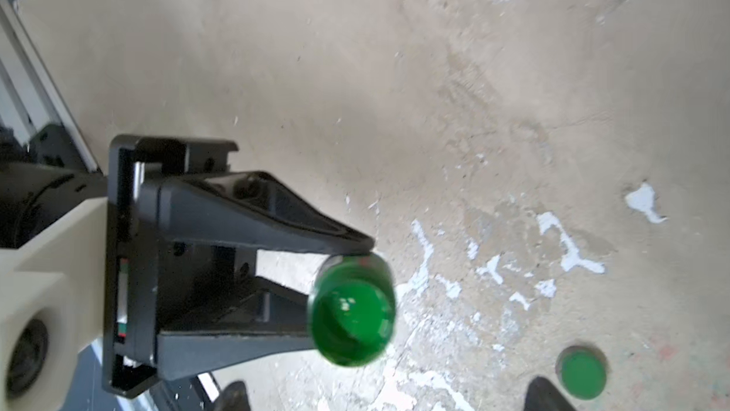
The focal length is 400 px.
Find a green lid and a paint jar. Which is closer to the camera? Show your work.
Green lid: at (582, 367), depth ≈ 29.8 cm
Paint jar: at (351, 306), depth ≈ 13.7 cm
Comparison: 13.7 < 29.8
Closer: paint jar
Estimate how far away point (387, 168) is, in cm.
35.1
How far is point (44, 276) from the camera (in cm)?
10.4
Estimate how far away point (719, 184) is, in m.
0.302
